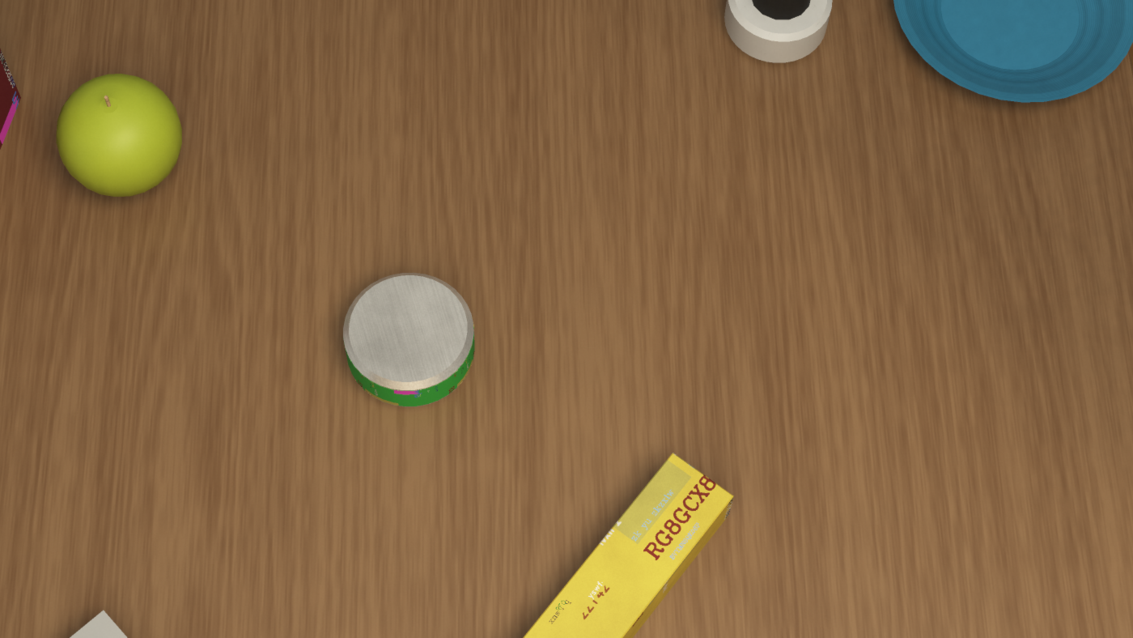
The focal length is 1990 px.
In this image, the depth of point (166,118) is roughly 1.33 meters.
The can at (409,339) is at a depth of 1.29 meters.
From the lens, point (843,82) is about 1.42 meters away.
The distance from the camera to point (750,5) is 1.41 meters.
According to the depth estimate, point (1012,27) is 1.44 meters from the camera.
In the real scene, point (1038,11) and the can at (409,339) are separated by 0.53 meters, point to point.
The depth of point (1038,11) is 1.45 meters.
